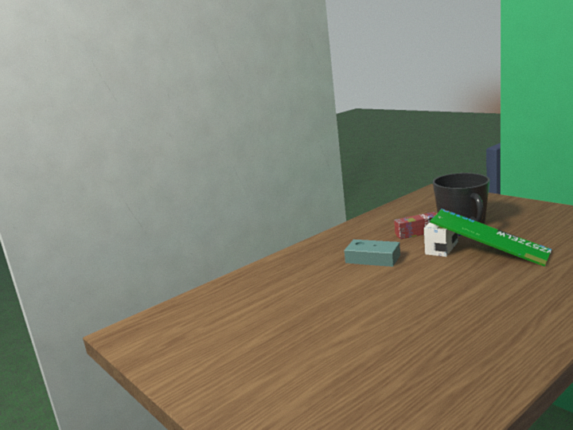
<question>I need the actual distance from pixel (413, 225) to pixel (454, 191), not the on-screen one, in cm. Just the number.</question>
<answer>9</answer>
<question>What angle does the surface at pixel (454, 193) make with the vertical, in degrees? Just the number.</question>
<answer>5</answer>
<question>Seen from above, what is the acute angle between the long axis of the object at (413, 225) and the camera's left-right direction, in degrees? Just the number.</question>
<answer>13</answer>
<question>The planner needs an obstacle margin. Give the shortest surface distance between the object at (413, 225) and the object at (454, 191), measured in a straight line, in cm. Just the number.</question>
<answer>1</answer>
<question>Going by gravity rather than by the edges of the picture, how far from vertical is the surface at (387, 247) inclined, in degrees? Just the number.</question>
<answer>90</answer>
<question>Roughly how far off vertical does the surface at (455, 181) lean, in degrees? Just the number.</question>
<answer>6</answer>
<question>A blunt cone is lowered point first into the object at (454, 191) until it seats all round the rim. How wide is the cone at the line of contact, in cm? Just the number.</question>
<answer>9</answer>
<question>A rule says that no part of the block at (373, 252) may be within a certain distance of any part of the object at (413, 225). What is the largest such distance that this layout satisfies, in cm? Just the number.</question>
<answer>7</answer>
